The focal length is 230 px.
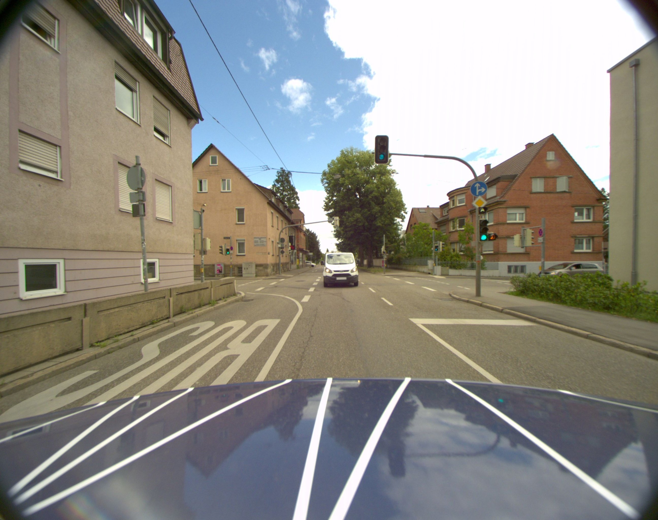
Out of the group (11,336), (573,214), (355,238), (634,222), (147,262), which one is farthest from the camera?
(355,238)

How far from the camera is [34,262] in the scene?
4.74 m

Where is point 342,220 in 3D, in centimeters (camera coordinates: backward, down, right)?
(-3194, -587, 175)

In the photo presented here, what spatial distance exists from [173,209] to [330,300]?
23.1 ft

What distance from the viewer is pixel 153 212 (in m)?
7.94

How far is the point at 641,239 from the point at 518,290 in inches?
193

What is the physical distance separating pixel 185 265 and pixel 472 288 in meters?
14.9

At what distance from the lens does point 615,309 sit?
239 inches

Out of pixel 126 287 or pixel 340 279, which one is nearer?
pixel 126 287

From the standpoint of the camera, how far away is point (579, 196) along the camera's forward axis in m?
21.8

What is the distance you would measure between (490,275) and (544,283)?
15831 mm

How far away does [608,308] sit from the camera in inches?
241

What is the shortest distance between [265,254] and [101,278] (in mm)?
15987

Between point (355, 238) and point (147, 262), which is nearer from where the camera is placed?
point (147, 262)

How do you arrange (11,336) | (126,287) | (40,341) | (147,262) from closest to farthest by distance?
(11,336), (40,341), (126,287), (147,262)

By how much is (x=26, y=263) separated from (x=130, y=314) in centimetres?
211

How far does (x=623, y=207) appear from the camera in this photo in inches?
371

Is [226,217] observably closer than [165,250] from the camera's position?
No

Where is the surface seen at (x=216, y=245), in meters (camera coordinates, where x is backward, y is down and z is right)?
(-22.05, -1.59, -10.90)

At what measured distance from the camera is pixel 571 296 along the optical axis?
23.3 ft

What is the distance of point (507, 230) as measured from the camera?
21919 mm

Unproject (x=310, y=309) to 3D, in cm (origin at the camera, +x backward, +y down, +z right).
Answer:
(-788, 161, -68)

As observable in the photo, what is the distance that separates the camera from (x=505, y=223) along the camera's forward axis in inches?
862
